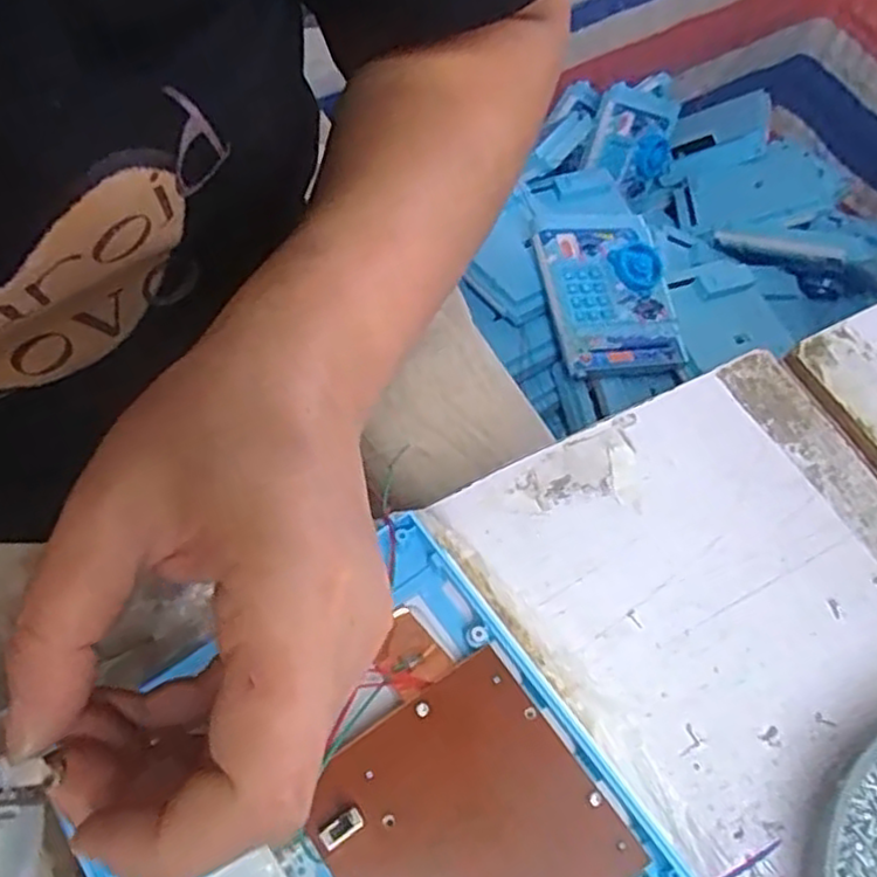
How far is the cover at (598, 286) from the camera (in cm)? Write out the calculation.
Endpoints: (589, 213), (627, 373)
Physical span ≈ 15.7 cm
Apparent span = sqrt((627 - 589)^2 + (373 - 213)^2) = 164 px
Focal length ≈ 800 px
Depth = focal length * physical span / apparent span = 800 * 15.7 / 164 = 76.6 cm
